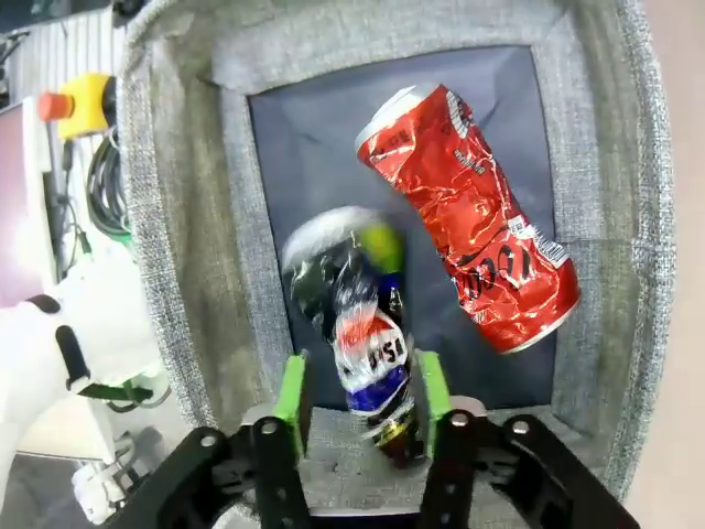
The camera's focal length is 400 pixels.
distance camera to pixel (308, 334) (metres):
0.243
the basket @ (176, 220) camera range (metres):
0.186
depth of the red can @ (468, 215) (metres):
0.164
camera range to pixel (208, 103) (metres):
0.208
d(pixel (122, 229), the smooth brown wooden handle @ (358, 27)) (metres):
can't see any smooth brown wooden handle
